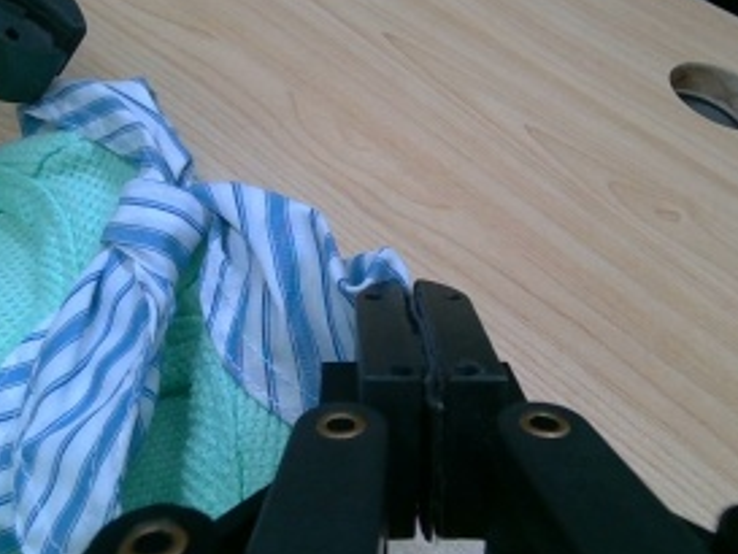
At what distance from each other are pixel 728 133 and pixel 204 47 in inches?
8.71

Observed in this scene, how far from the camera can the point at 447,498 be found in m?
0.08

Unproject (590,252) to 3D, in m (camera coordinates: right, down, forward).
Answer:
(0.074, -0.008, 0.199)

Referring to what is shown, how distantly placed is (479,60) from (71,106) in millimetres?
170

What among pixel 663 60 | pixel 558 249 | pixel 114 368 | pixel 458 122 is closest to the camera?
pixel 114 368

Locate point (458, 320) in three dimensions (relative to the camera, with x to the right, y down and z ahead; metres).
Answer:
(0.014, 0.007, 0.093)

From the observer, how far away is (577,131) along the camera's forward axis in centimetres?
23.7

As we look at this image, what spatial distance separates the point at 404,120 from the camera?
8.82 inches

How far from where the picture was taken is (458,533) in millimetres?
78

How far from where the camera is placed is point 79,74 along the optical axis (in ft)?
0.69

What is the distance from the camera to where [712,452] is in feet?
0.53

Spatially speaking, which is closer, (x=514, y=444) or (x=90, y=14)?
(x=514, y=444)

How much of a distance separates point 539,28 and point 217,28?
14.9 centimetres

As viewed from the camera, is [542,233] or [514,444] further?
[542,233]

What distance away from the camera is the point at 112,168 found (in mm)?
155

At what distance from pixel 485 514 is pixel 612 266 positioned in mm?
140

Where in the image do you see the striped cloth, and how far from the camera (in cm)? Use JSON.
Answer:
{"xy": [139, 249], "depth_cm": 11.0}

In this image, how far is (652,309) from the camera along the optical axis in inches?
7.41
